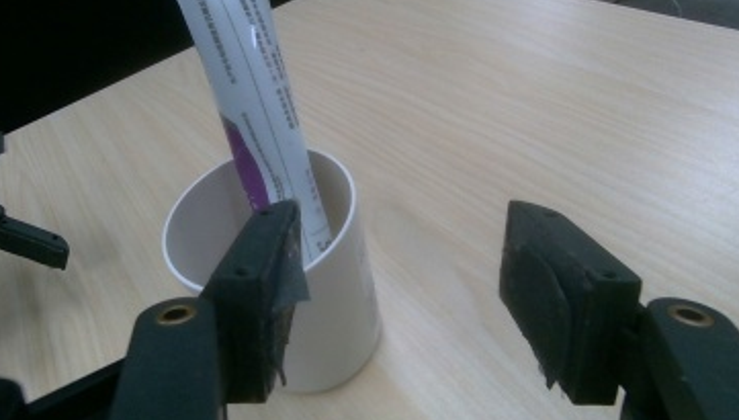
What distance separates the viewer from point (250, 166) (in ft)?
0.570

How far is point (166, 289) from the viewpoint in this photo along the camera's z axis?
274 mm

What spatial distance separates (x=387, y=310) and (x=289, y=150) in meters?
0.115

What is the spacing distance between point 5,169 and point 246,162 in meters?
0.362

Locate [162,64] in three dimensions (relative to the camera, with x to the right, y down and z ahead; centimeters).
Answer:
(-23.2, -16.3, 49.0)

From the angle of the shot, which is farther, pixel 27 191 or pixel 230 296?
pixel 27 191

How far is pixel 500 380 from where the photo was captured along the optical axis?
0.685ft

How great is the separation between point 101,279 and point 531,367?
0.871ft

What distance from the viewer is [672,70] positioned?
0.347 m

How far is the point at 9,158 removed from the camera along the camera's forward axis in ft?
1.338

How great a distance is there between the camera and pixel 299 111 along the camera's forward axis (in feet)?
1.267

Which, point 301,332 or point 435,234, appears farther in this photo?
point 435,234

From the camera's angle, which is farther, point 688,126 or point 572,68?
point 572,68

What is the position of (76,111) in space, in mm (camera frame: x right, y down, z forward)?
(-301, -101, 447)

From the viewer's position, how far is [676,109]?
1.040 ft

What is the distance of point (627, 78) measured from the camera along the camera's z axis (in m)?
0.348

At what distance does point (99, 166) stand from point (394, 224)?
0.268 metres
